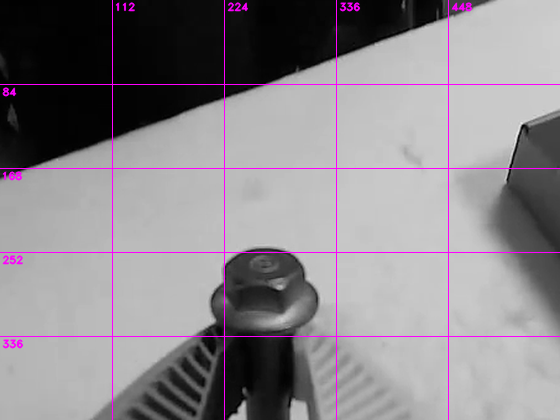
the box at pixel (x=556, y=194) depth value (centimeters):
30.2
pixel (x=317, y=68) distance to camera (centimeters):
45.9
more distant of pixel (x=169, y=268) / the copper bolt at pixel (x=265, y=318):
pixel (x=169, y=268)
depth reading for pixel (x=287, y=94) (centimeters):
44.5
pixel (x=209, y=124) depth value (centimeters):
43.8
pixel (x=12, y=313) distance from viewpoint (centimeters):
35.8
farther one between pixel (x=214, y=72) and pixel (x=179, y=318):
pixel (x=214, y=72)
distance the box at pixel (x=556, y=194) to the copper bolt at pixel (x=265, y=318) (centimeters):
24.9
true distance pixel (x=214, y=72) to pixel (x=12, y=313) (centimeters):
26.1
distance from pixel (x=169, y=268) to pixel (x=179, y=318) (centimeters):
3.9
